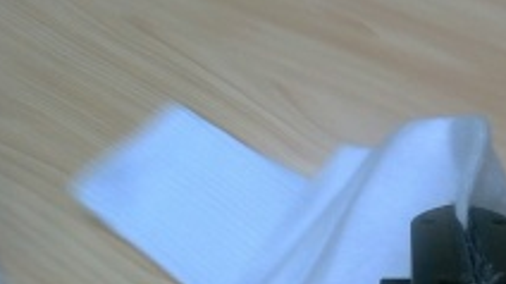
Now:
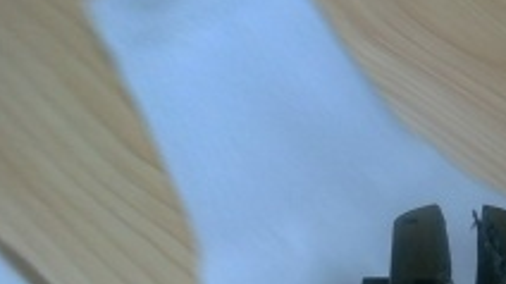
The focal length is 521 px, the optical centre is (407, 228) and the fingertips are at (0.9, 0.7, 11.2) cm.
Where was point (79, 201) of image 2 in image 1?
out of view
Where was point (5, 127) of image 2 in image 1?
[57, 271]
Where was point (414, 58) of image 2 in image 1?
[325, 160]
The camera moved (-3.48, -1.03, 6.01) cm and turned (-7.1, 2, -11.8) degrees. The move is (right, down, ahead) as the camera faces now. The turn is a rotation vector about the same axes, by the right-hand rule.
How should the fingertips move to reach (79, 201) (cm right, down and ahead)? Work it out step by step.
Match in image 1: out of view, so can't triangulate
Depth by eye ~ 16.0 cm
Right of the camera = (x - centre x) * depth / focal length = (79 - 407) * 16.0 / 521 = -10.1 cm
Down from the camera = (y - centre y) * depth / focal length = (201 - 228) * 16.0 / 521 = -0.8 cm
Offset = (right, down, depth) - fingertips = (-10.1, -0.8, 16.0) - (0.9, 0.7, 11.2) = (-11.0, -1.5, 4.8) cm
Between the fingers? no
